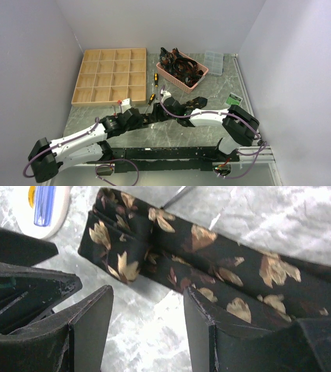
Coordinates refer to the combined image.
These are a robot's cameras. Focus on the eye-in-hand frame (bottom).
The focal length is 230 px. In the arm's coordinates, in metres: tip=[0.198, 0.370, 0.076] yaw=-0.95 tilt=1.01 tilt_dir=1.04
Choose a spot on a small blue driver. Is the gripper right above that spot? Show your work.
Small blue driver: pixel (41, 191)
Where the gripper would land: (189, 284)
Offset right in the picture ≈ -0.181 m
Offset up in the picture ≈ 0.108 m
Picture right, in the arm's axes = (cos(yaw), sin(yaw)) = (cos(-0.95), sin(-0.95)) = (0.582, -0.813)
Picture up, in the arm's axes = (-sin(yaw), cos(yaw)) = (0.813, 0.582)
Move = offset right × picture right + offset up × picture up = -0.181 × (0.582, -0.813) + 0.108 × (0.813, 0.582) = (-0.018, 0.210) m
Target = tip + move = (0.198, 0.370) + (-0.018, 0.210) = (0.180, 0.580) m
Distance to move = √((-0.018)² + 0.210²) = 0.211 m
Lined up (within 0.02 m)? 0.211 ≥ 0.02, so no
